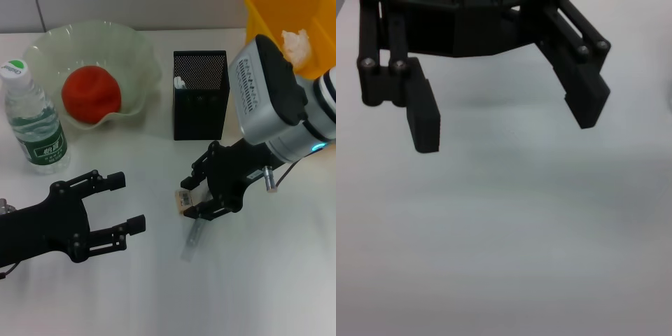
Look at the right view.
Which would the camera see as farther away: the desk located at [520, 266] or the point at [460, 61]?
the point at [460, 61]
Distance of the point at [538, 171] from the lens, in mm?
289 millimeters
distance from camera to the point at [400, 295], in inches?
9.4 inches
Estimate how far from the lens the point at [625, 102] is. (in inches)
12.9 inches
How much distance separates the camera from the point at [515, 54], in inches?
14.6 inches
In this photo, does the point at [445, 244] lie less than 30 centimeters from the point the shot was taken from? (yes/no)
yes
